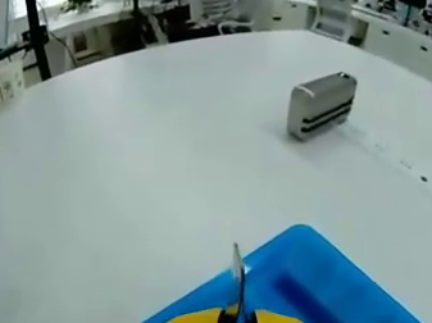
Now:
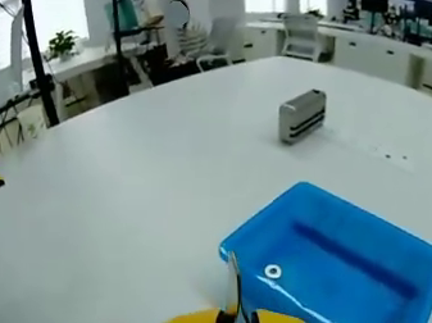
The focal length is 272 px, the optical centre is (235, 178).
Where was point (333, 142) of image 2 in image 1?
[357, 146]
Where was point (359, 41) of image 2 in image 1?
[392, 31]
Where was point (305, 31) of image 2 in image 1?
[338, 12]
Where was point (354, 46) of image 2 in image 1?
[387, 35]
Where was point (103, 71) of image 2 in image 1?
[118, 26]
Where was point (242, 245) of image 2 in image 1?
out of view
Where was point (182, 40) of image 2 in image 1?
[206, 2]
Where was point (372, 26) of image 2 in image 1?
[407, 19]
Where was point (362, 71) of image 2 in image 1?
[391, 62]
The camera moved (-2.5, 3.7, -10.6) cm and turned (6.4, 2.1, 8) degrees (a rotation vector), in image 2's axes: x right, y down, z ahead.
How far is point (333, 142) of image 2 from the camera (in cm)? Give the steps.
Match in image 1: (357, 146)
Lens distortion: too large to triangulate
Depth by eye ≈ 44.5 cm
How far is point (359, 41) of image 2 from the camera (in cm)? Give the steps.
Match in image 1: (392, 31)
Lens distortion: too large to triangulate
Depth by eye ≈ 213.7 cm
